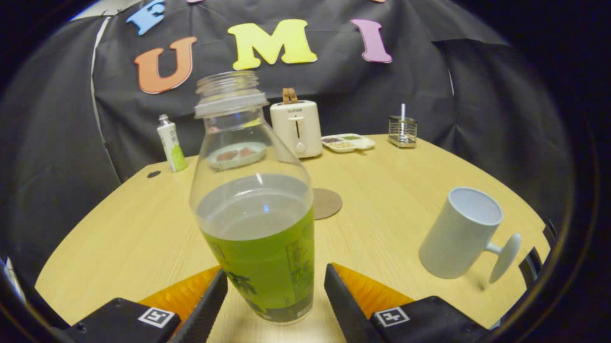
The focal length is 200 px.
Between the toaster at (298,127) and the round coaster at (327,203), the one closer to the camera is the round coaster.
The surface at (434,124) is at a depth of 80.4 cm.
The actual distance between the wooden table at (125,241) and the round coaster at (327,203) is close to 34.8 cm.
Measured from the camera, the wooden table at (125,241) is 20.0 cm away.
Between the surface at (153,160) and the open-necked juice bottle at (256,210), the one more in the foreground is the open-necked juice bottle at (256,210).
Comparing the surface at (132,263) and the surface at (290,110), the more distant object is the surface at (290,110).
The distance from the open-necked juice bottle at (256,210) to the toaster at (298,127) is 41.5 cm.
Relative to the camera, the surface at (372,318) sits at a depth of 6.2 cm.
